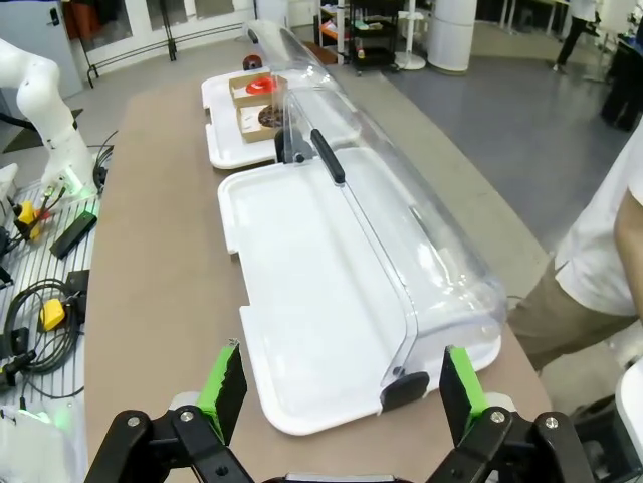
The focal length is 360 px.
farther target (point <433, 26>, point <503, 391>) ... point <433, 26>
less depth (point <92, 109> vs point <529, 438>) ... point <529, 438>
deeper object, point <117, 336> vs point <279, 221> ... point <279, 221>
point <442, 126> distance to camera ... 2.39 metres
